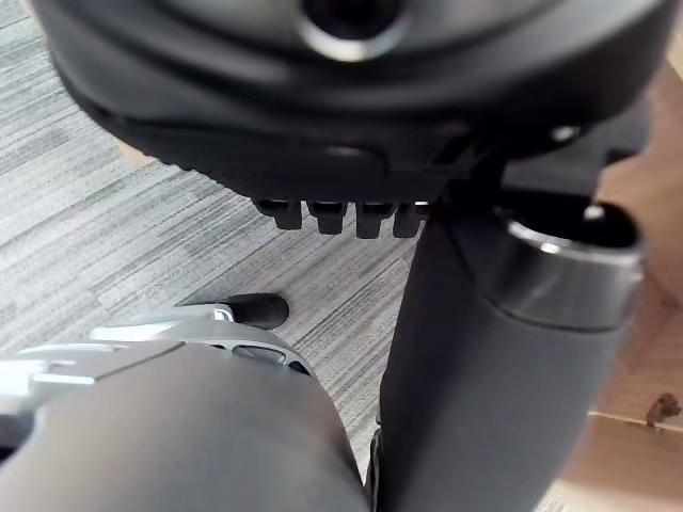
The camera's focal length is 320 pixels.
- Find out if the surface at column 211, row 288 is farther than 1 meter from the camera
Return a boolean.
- False
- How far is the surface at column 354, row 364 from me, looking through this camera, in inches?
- 24.0 inches.
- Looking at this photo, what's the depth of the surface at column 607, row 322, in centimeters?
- 4.0 centimeters.
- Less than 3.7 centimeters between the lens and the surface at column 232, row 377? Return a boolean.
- False
